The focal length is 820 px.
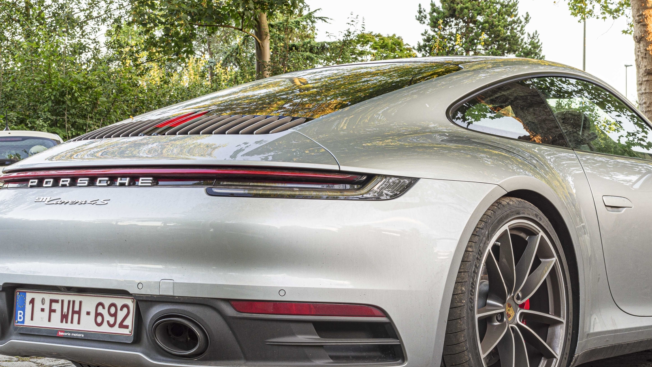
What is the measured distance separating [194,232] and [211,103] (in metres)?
1.11

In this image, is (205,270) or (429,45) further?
(429,45)

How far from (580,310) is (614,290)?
0.97 ft

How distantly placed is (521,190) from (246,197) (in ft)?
3.67

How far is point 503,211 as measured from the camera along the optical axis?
2957 mm

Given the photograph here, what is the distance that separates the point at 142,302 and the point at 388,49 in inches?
439

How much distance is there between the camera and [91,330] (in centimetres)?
279

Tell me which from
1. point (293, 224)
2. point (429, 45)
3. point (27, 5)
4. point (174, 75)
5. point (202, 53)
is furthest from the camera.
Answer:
point (202, 53)

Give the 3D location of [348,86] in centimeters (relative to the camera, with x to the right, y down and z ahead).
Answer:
(9, -39, 334)

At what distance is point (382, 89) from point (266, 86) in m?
0.67

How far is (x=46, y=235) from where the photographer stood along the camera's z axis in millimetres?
2922

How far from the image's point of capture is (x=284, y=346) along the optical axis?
253cm

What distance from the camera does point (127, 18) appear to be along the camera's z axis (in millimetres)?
31984

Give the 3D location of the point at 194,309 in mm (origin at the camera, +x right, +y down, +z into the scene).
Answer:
(-404, 390, 2548)

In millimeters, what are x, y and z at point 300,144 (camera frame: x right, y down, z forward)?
(-81, -125, 2672)

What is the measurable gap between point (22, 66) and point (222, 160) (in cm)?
1362

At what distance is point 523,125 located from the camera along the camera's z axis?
344 cm

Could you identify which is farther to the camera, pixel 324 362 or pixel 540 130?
pixel 540 130

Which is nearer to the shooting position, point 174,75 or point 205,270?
point 205,270

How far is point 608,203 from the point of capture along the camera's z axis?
3.46 meters

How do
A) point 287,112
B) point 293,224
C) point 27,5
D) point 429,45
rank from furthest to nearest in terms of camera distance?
point 429,45 → point 27,5 → point 287,112 → point 293,224

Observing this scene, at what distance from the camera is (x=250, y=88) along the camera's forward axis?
3.76 meters

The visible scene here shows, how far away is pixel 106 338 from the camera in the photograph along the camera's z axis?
276 cm
